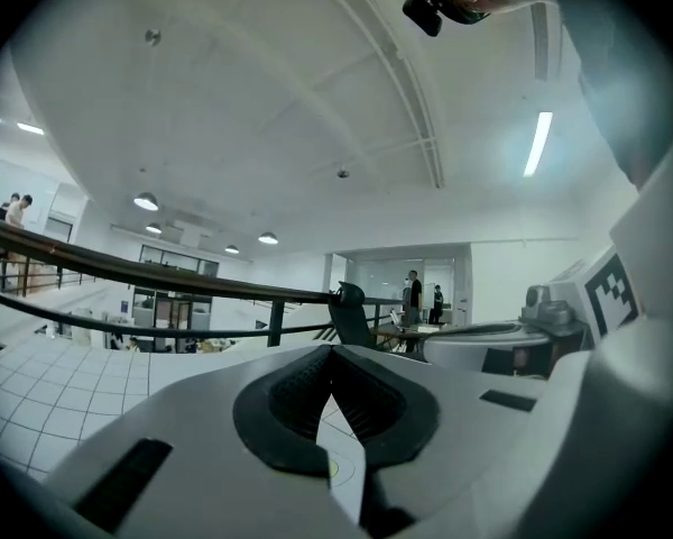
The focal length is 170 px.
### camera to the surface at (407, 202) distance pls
134.6 in.

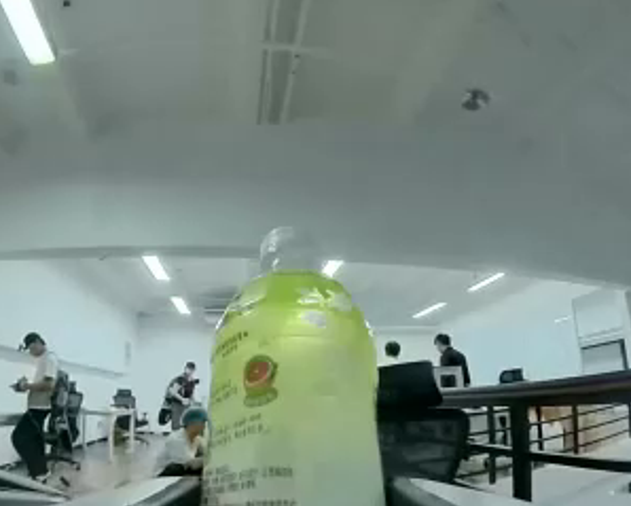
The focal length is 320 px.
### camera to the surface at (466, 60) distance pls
96.3 in.

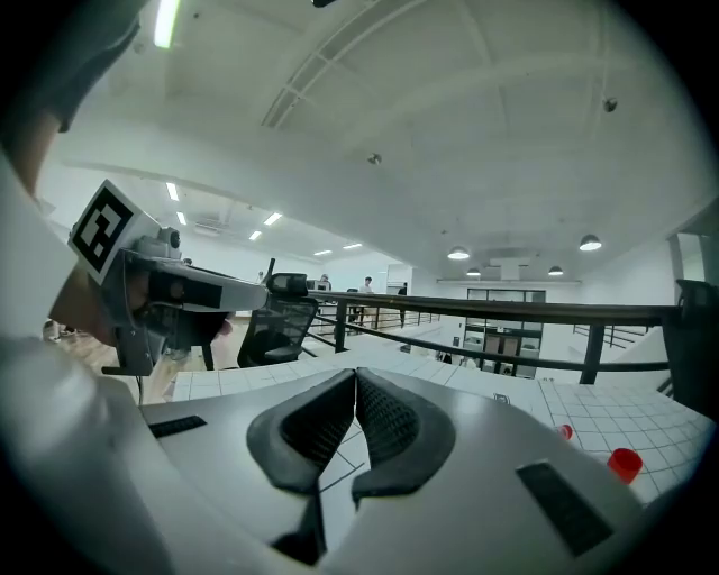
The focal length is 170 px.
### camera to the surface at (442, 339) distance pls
268.9 in.

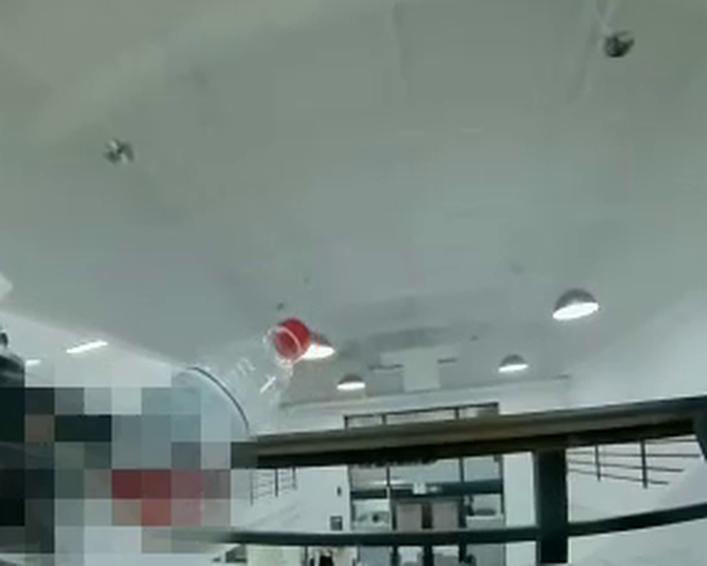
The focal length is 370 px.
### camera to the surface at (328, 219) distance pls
161.9 in.

